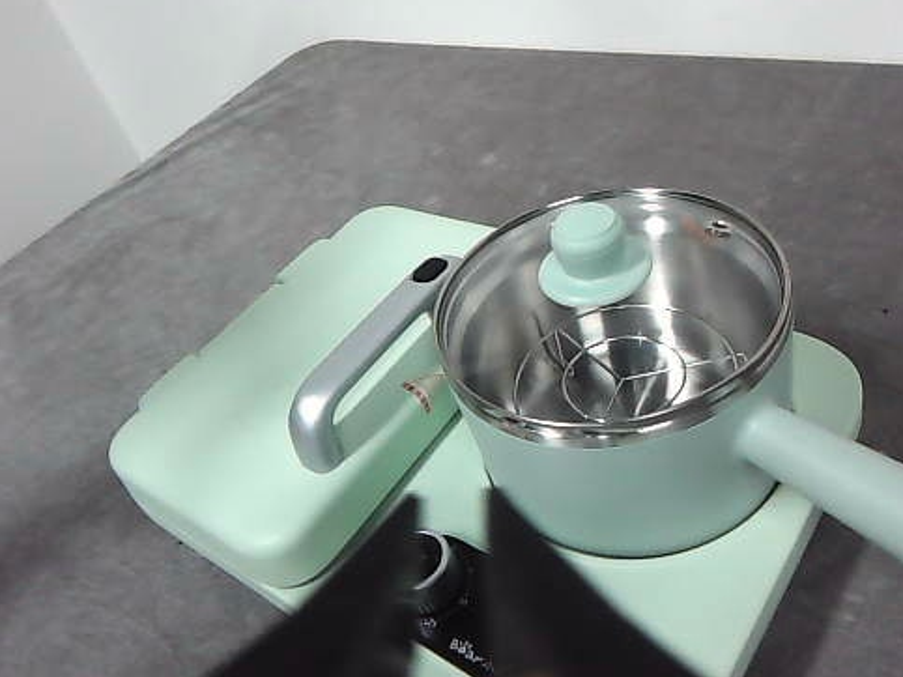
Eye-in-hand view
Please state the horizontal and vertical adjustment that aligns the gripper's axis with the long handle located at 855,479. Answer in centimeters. Shift 14.6 cm right and 9.3 cm down.
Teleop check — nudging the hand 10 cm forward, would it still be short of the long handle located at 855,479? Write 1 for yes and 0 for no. 1
